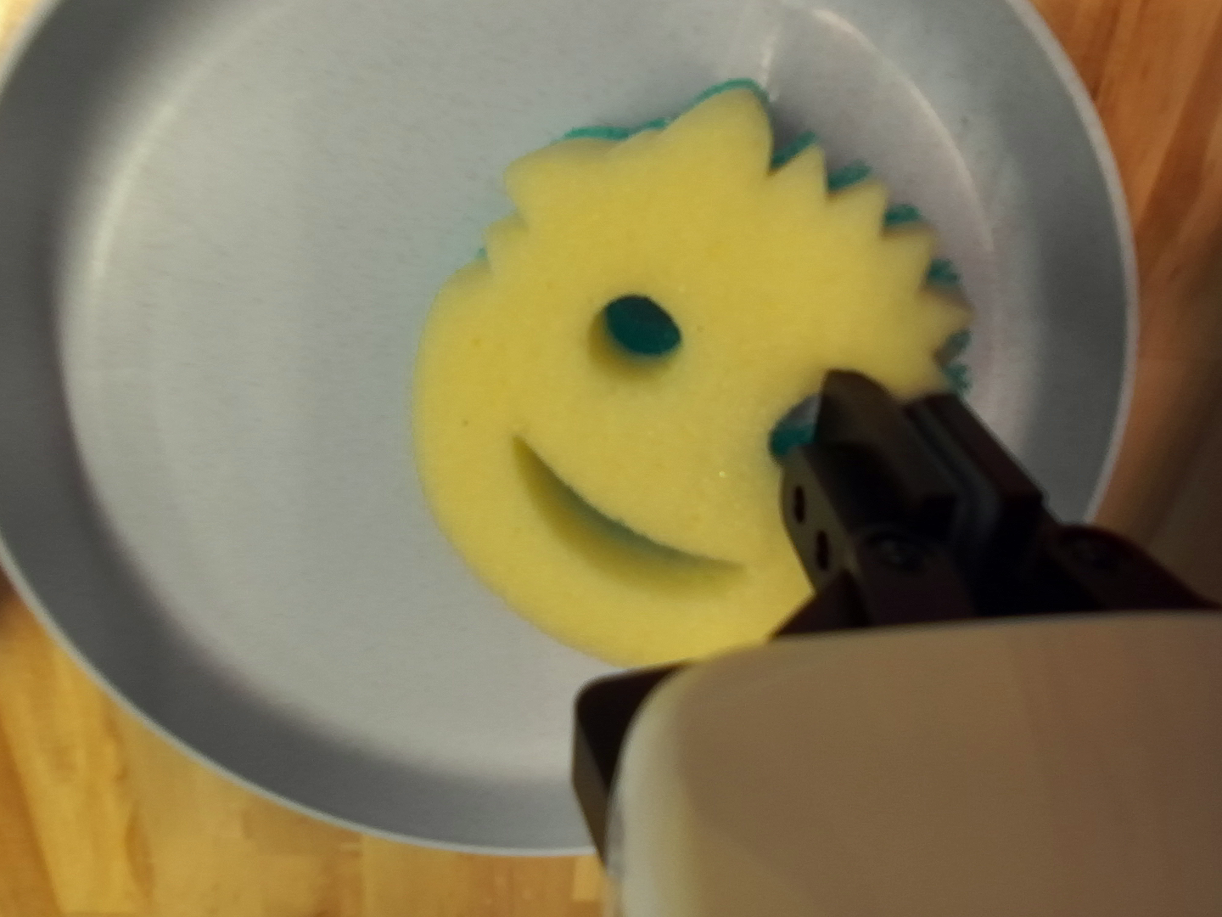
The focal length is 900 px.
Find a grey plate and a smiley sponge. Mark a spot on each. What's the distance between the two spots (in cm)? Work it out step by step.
Grey plate: at (221, 205), depth ≈ 18.9 cm
Smiley sponge: at (696, 275), depth ≈ 14.7 cm
Difference across the image ≈ 9.4 cm
Depth difference = 18.9 - 14.7 = 4.2 cm
Total distance = √(difference across the image² + depth difference²) = √(9.4² + 4.2²) = 10.3 cm
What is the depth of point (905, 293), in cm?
14.4
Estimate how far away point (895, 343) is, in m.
0.146
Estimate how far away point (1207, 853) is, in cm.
6.0
